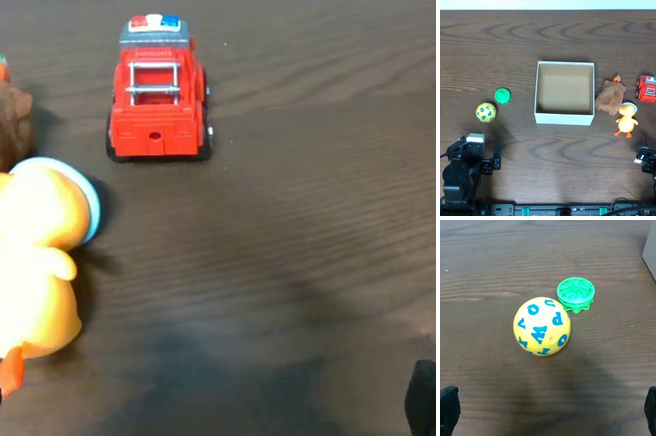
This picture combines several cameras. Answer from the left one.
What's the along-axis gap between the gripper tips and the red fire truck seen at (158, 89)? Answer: 0.174m
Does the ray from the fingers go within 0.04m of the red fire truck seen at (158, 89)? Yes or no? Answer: no
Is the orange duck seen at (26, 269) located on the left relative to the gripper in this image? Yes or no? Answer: yes
